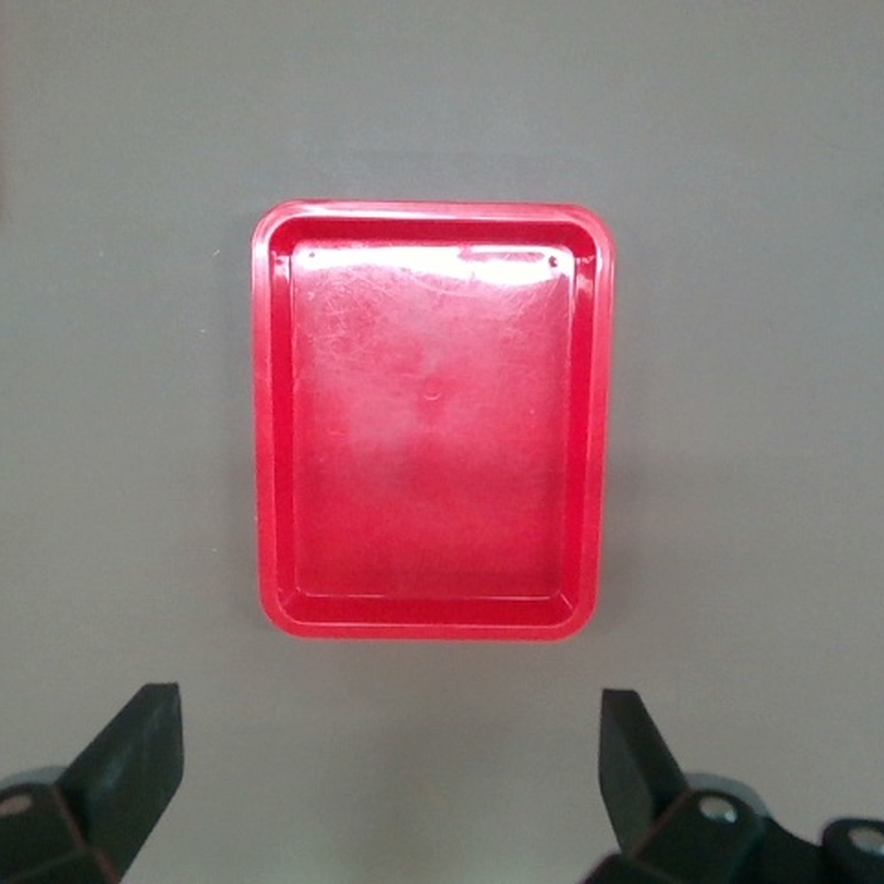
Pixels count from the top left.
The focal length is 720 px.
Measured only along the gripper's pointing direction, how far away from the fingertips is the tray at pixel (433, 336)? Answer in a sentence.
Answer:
The along-axis distance from the fingertips to the tray at pixel (433, 336) works out to 40.1cm.
